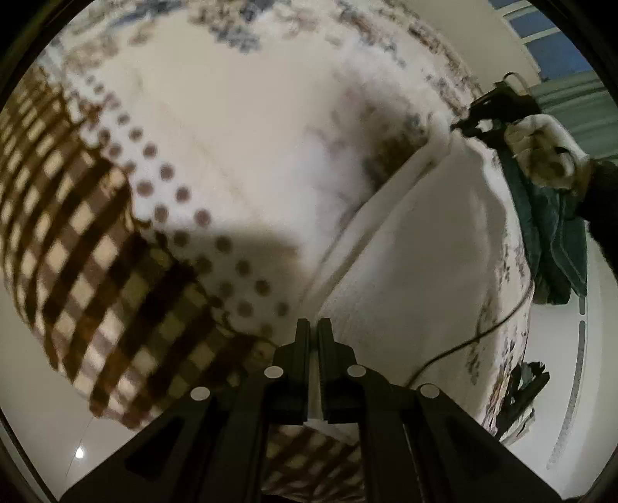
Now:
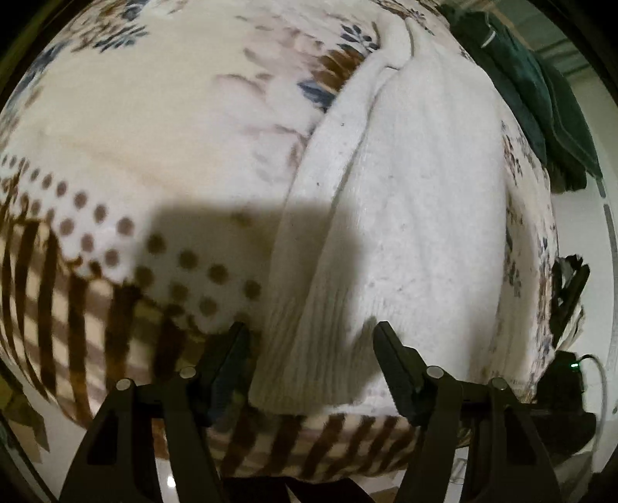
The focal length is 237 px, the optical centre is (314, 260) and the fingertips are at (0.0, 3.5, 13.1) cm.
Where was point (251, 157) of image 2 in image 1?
[314, 208]
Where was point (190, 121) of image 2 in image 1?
[279, 156]
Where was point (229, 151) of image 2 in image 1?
[300, 196]
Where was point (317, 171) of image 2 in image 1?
[354, 237]
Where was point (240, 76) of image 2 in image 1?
[324, 136]
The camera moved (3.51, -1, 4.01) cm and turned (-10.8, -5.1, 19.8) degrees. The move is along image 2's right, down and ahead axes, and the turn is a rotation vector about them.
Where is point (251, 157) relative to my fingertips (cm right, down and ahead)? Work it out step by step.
Same point in image 1: (314, 208)
Lens distortion: too large to triangulate
Depth by eye: about 13.3 cm
Right of the camera: about -3.9 cm
Down from the camera: about -6.4 cm
Offset = (right, down, depth) - fingertips = (-3.9, -6.4, 13.3) - (0.0, 3.5, 13.1) = (-3.9, -9.9, 0.2) cm
Would the fingertips close on that exact spot? no
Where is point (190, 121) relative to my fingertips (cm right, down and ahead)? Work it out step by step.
Same point in image 1: (279, 156)
Lens distortion: too large to triangulate
Depth by eye: about 11.7 cm
Right of the camera: about -8.0 cm
Down from the camera: about -8.9 cm
Offset = (right, down, depth) - fingertips = (-8.0, -8.9, 11.7) - (0.0, 3.5, 13.1) = (-8.0, -12.4, -1.4) cm
Would the fingertips close on that exact spot? no
